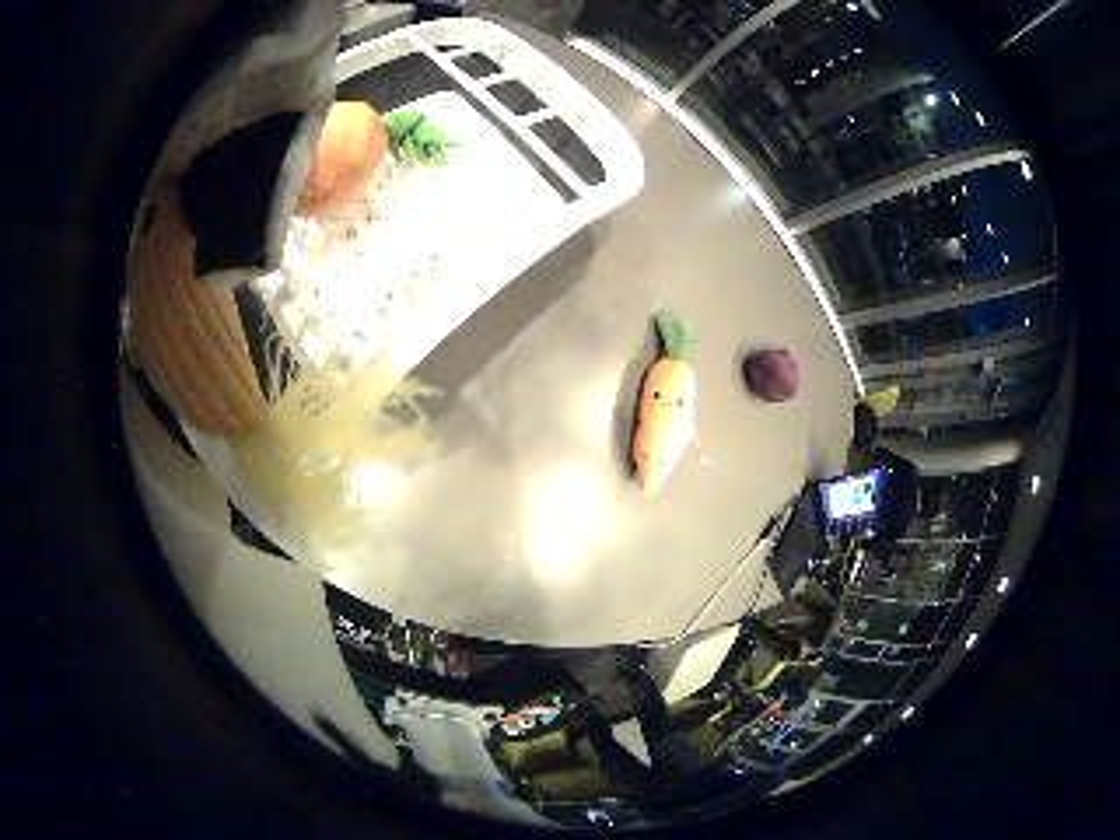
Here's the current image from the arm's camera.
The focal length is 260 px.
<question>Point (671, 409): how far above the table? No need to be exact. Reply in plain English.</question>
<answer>It's 5 cm up.</answer>
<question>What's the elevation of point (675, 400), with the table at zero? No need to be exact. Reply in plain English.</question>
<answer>Its height is 6 cm.</answer>
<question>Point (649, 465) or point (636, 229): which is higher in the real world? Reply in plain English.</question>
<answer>Point (649, 465) is higher.</answer>
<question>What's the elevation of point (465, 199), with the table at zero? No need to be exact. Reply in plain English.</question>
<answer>Its height is 3 cm.</answer>
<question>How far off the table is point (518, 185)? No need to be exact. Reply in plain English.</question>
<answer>It's 3 cm up.</answer>
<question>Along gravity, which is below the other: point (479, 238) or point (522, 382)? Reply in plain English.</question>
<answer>It's point (522, 382).</answer>
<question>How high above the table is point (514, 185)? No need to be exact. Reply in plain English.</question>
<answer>It's 3 cm up.</answer>
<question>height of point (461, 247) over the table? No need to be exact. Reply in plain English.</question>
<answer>It's 3 cm up.</answer>
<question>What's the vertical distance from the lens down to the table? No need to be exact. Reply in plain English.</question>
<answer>The camera is at 27 cm.</answer>
